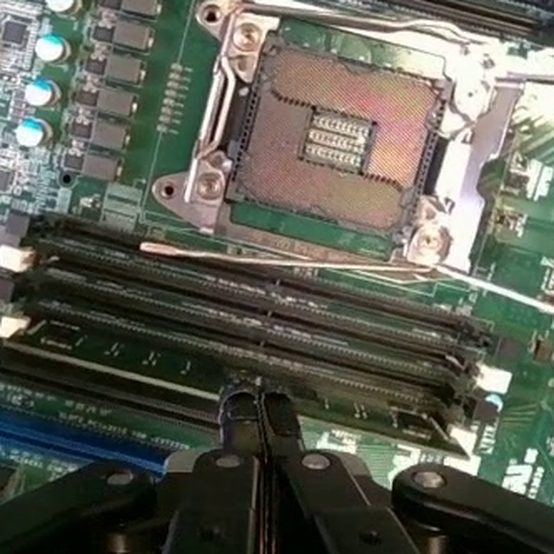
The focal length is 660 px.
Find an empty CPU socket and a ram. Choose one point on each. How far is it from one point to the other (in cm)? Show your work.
Empty CPU socket: pixel (334, 137), depth ≈ 20.2 cm
Ram: pixel (132, 354), depth ≈ 19.5 cm
Difference across the image ≈ 8.9 cm
Depth difference = 20.2 - 19.5 = 0.7 cm
Total distance = √(difference across the image² + depth difference²) = √(8.9² + 0.7²) = 8.9 cm
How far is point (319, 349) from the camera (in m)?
0.21
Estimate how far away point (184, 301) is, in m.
0.21
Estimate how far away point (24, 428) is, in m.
0.21
